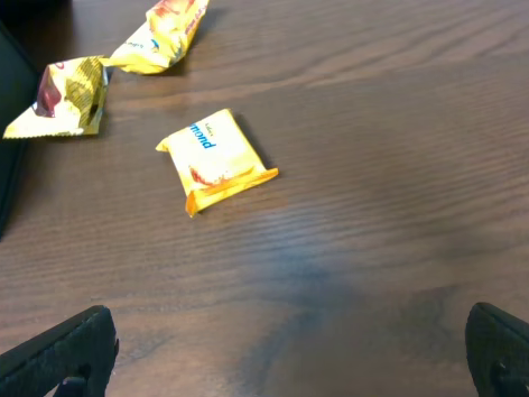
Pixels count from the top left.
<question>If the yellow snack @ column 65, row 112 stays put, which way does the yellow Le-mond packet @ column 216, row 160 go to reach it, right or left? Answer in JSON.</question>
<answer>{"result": "left"}</answer>
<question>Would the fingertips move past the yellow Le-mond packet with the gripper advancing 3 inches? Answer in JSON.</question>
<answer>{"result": false}</answer>
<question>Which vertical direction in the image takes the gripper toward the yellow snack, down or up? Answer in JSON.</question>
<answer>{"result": "up"}</answer>
